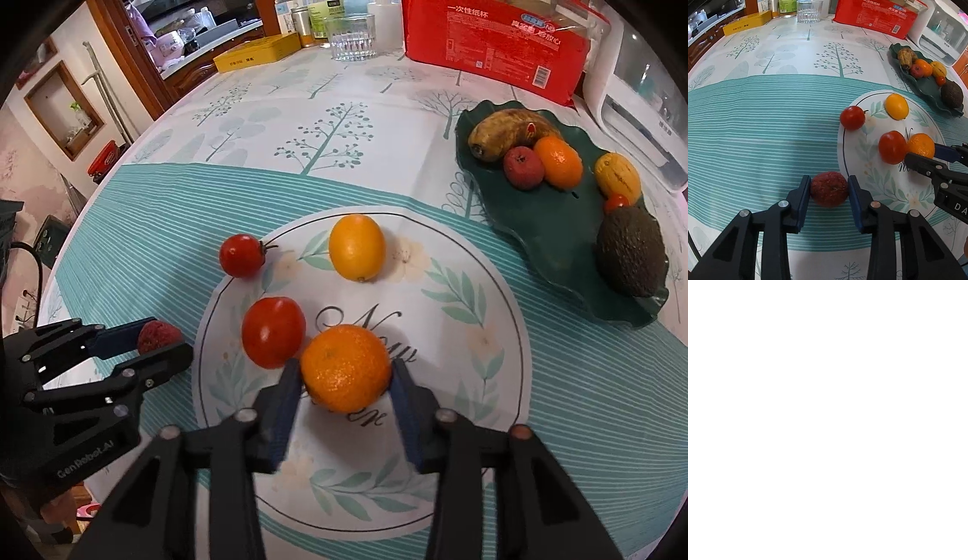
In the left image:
closest to cam between the white floral round mat at [485, 344] and the round orange tangerine at [345, 367]?
a. the white floral round mat
b. the round orange tangerine
Answer: b
Does the round orange tangerine at [345, 367] surpass 0.062 m in width?
a. Yes
b. No
Answer: b
Tell me the distance from the camera to the red tomato at [273, 331].
a. 0.120 m
b. 0.077 m
c. 0.049 m
d. 0.031 m
Answer: a
